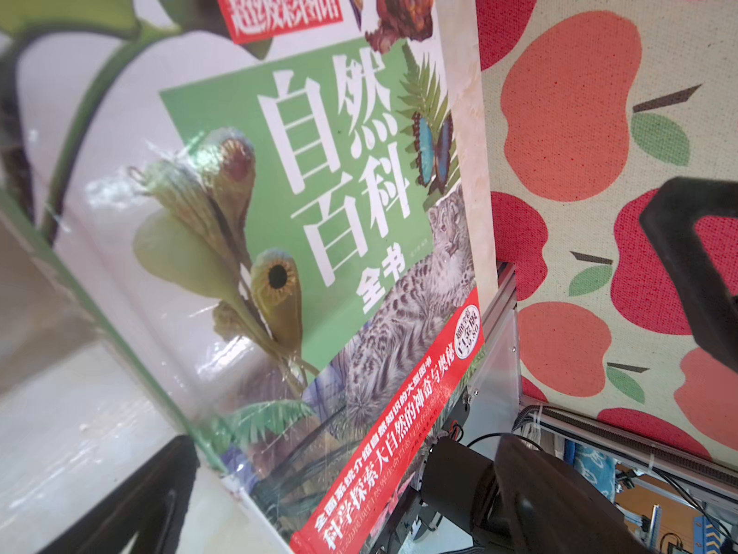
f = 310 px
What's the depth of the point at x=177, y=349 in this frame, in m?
0.087 metres from the camera.

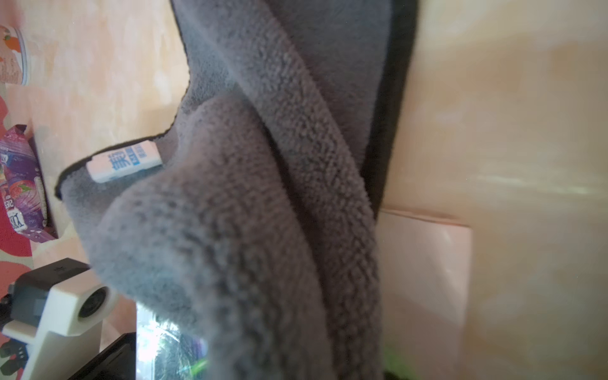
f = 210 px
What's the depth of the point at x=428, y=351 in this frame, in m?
0.083 metres from the camera.

